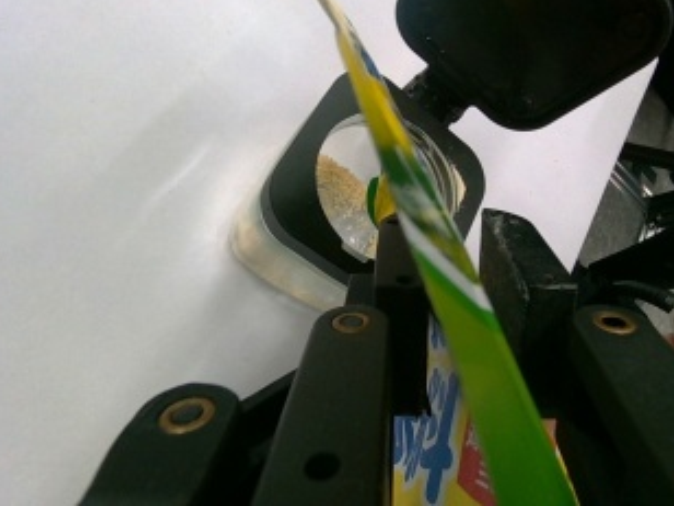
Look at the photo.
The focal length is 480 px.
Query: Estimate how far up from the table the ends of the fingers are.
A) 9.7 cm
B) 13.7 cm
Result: B
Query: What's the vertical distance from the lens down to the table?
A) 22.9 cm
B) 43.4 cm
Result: A
